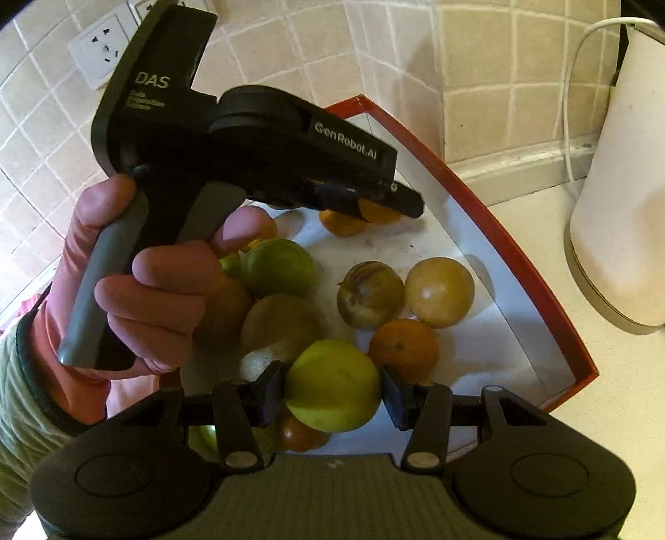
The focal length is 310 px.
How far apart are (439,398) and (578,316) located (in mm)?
240

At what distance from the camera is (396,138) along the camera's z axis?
0.25m

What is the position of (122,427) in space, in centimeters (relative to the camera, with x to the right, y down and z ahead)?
(-5.1, 3.2, 5.9)

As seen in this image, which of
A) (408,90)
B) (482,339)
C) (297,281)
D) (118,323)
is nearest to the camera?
(118,323)

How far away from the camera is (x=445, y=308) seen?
0.17 metres

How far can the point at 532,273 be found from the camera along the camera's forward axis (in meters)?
0.14

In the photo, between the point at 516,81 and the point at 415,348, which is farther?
the point at 516,81

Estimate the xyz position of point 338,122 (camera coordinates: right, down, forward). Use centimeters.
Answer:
(0.3, -7.5, 12.1)

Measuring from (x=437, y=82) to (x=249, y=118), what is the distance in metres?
0.18

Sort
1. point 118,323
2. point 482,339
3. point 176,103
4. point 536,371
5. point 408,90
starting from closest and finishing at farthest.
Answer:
point 176,103
point 118,323
point 536,371
point 482,339
point 408,90

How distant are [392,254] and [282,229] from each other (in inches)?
4.27

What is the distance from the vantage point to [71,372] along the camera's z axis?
14.0 centimetres

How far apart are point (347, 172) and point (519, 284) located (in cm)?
11.2

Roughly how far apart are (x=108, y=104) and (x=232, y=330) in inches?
6.41

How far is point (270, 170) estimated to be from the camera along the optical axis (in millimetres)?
143

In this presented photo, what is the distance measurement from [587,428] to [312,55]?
47.4 cm

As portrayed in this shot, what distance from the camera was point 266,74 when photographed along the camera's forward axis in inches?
12.03

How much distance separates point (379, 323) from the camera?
0.19 meters

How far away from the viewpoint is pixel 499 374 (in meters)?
0.17

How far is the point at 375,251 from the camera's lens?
9.79 inches

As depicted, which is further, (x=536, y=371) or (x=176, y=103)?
(x=536, y=371)

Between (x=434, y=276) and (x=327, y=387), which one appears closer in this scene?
(x=327, y=387)

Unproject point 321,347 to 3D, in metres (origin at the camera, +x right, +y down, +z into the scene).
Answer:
(-0.005, 0.022, 0.132)
